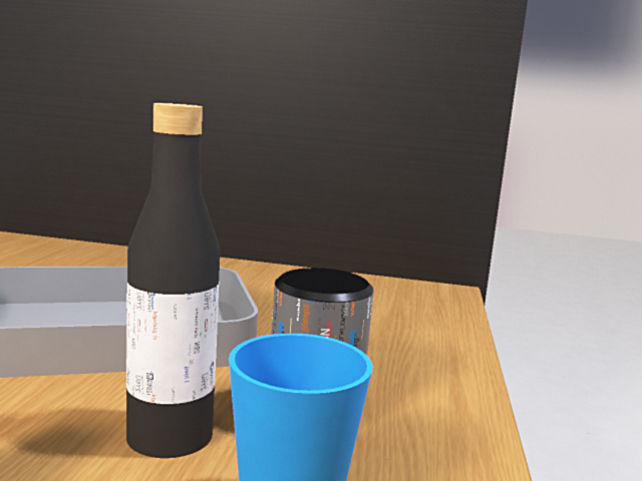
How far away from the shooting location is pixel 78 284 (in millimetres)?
694

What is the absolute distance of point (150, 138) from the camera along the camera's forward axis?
91.5 cm

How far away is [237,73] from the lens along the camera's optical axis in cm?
87.6

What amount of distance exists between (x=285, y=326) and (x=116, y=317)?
27.9 centimetres

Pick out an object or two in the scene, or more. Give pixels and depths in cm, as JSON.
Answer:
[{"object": "bottle", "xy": [173, 298], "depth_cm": 40.4}]

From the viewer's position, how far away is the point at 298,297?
44.7 cm

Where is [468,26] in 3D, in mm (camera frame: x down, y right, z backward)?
(-272, 188, -816)

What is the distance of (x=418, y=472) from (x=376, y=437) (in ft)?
0.161

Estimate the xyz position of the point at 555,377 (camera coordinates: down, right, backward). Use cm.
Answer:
(46.0, 78.7, -215.9)

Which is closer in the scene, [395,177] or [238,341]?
[238,341]

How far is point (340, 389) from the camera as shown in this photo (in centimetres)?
32.5

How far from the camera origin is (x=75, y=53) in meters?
0.906

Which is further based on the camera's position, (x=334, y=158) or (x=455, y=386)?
(x=334, y=158)

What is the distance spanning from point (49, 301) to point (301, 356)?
40.8 centimetres

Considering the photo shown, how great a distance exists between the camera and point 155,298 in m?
0.404

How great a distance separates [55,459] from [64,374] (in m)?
0.128

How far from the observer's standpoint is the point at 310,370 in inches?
15.50

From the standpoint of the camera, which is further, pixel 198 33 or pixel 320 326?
pixel 198 33
